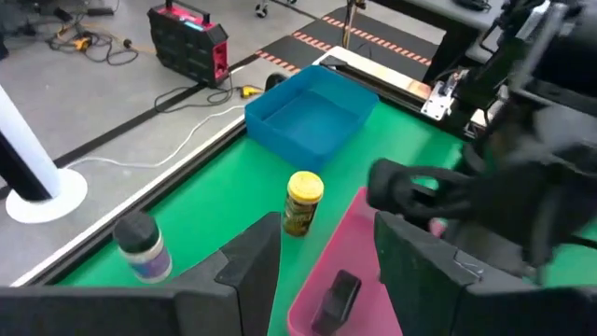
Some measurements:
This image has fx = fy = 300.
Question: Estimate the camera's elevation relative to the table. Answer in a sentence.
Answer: The camera is at 43.9 centimetres.

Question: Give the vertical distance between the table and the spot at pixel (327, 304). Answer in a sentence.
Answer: Its height is 8.9 centimetres.

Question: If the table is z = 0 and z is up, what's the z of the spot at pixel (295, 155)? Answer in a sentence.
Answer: It's 2.9 centimetres up.

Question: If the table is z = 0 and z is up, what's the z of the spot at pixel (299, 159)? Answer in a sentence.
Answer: Its height is 2.5 centimetres.

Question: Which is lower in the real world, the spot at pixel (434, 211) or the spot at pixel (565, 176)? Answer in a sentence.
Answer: The spot at pixel (434, 211) is lower.

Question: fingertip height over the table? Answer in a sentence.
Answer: The tips are 34.6 centimetres up.

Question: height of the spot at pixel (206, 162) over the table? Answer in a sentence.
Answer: It's 0.0 centimetres up.

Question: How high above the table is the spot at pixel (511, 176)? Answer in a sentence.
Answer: Its height is 32.2 centimetres.

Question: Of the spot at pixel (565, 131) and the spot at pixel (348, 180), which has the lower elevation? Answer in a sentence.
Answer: The spot at pixel (348, 180) is lower.

